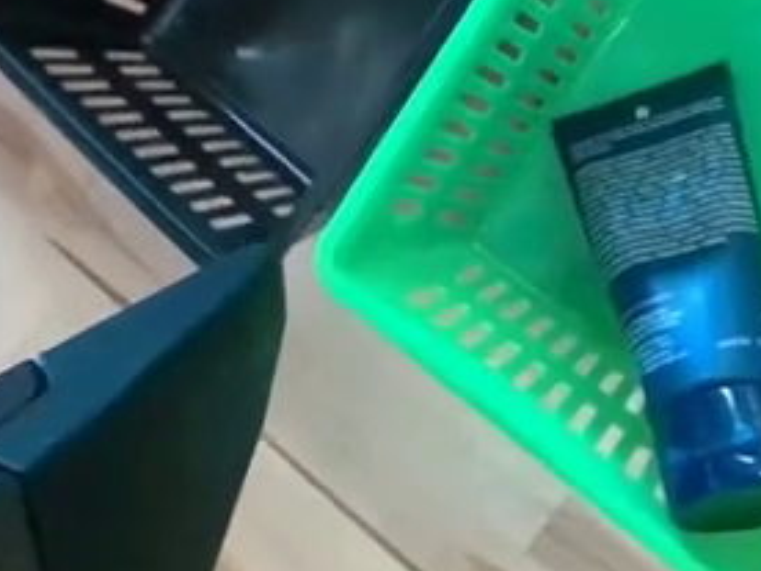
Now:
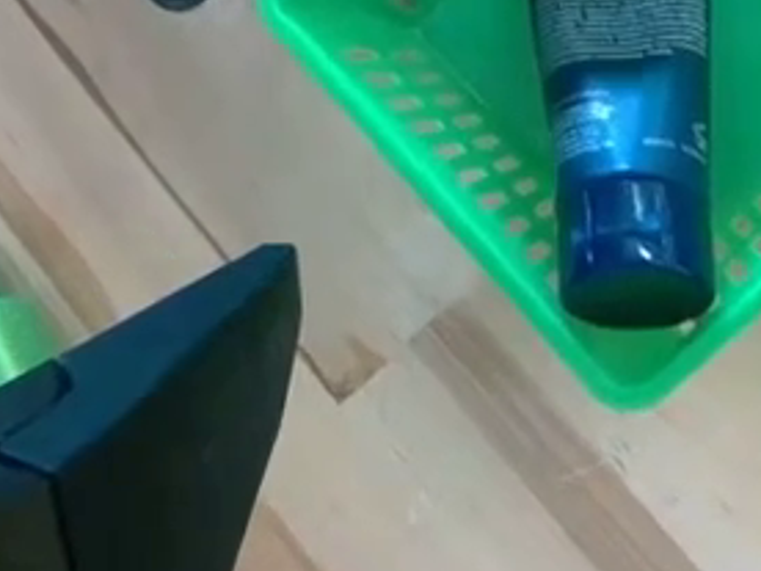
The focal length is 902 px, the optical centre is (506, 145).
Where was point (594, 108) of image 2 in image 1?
[662, 316]
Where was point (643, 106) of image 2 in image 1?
[711, 303]
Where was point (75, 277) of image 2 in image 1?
hidden
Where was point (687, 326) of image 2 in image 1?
out of view
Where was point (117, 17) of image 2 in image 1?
hidden
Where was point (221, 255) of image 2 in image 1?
[326, 495]
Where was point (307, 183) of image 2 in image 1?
[395, 408]
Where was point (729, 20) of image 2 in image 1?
out of view
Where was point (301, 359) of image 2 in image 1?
out of view
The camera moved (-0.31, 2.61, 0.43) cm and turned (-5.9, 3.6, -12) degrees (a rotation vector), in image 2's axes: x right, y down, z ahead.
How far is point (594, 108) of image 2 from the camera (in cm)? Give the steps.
Match in image 1: (662, 316)
Lens distortion: small
Without the rotation = (662, 316) rotated by (5.9, -3.6, 12) degrees = (574, 243)
Parallax in y = 243 − 108 = 135 px
Pixels from centre = 243 − 145 = 98 px
Depth = (focal length × move down − pixels from centre × move ahead) / parallax = (902 × 2.61 − 98 × 0.43) / 135 = (2354.22 − 42.14) / 135 = 2312.08 / 135 = 17.1 cm
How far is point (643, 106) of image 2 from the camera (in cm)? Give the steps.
Match in image 1: (711, 303)
Lens distortion: small
Without the rotation = (711, 303) rotated by (5.9, -3.6, 12) degrees = (623, 240)
Parallax in y = 240 − 106 = 134 px
Pixels from centre = 240 − 145 = 95 px
Depth = (focal length × move down − pixels from centre × move ahead) / parallax = (902 × 2.61 − 95 × 0.43) / 134 = (2354.22 − 40.85) / 134 = 2313.37 / 134 = 17.3 cm
